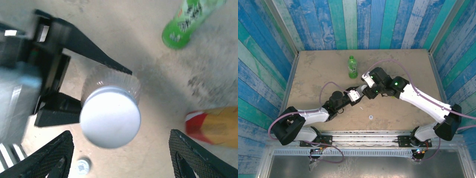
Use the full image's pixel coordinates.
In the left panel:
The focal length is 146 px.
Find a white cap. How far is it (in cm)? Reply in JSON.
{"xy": [110, 120], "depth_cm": 8.9}
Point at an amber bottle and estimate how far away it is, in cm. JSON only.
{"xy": [215, 124], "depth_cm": 22.6}
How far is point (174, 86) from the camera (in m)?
0.342
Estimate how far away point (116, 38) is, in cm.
36.3
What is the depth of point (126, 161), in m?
0.296
